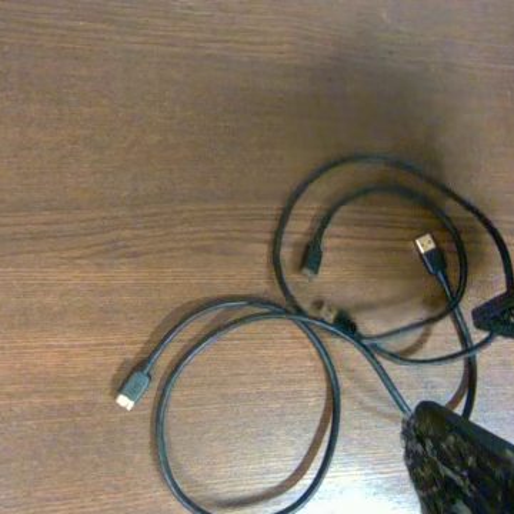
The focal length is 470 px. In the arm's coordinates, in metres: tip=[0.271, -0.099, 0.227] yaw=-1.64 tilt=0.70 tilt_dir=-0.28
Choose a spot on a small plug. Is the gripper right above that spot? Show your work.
Small plug: pixel (134, 384)
Going straight down, the gripper lands at: (133, 381)
Error right in the image ≈ 0.000 m
Error up in the image ≈ -0.002 m
Image right, in the arm's axes = (cos(yaw), sin(yaw)) = (cos(-1.64), sin(-1.64)) = (-0.069, -0.998)
Image up, in the arm's axes = (-sin(yaw), cos(yaw)) = (0.998, -0.069)
Move = error right × image right + error up × image up = 0.000 × (-0.069, -0.998) + (-0.002) × (0.998, -0.069) = (-0.002, 0.000) m
New position = tip + move = (0.271, -0.099) + (-0.002, 0.000) = (0.269, -0.099) m
Distance to move = √((-0.002)² + 0.000²) = 0.002 m
Lined up (within 0.02 m)? 0.002 < 0.02, so yes
